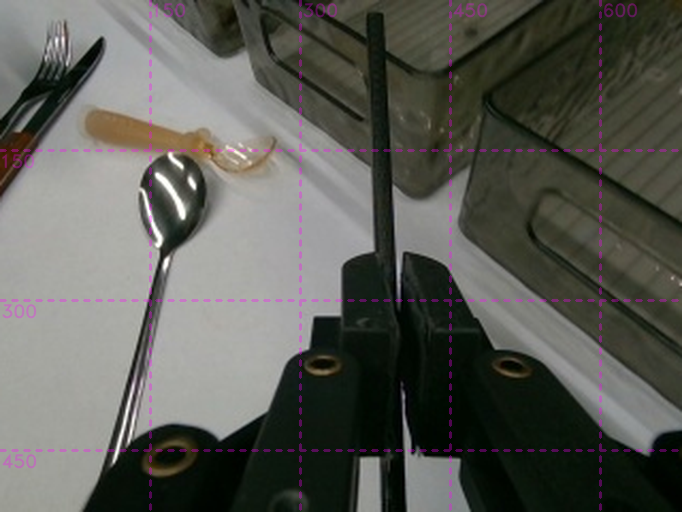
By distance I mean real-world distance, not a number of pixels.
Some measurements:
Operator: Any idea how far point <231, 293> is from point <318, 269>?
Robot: Roughly 0.043 metres.
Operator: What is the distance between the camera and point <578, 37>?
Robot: Roughly 0.182 metres.
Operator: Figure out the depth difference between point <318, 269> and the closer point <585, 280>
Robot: Roughly 0.050 metres.
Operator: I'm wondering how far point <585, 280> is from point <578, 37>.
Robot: Roughly 0.096 metres.
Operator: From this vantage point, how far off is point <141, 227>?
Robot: Roughly 0.246 metres.
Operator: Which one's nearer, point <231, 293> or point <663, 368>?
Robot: Point <663, 368>.
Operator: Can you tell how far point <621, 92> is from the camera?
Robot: Roughly 0.264 metres.
